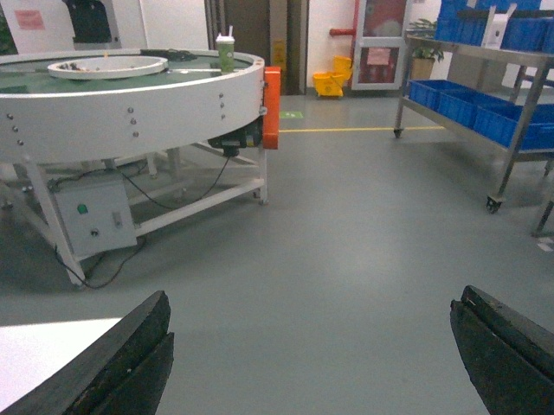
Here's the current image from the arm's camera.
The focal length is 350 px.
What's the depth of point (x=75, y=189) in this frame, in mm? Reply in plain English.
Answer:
The camera sees point (x=75, y=189) at a depth of 1365 mm.
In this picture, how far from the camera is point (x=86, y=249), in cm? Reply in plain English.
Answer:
Point (x=86, y=249) is at a depth of 149.4 cm.
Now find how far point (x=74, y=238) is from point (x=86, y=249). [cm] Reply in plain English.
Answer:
A straight line from point (x=86, y=249) to point (x=74, y=238) would be 7.3 cm long.
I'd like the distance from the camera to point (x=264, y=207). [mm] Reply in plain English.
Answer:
Point (x=264, y=207) sits 2233 mm from the camera.
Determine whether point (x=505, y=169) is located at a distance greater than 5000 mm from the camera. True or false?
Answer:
False.
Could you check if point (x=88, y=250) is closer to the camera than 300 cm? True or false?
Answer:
True.
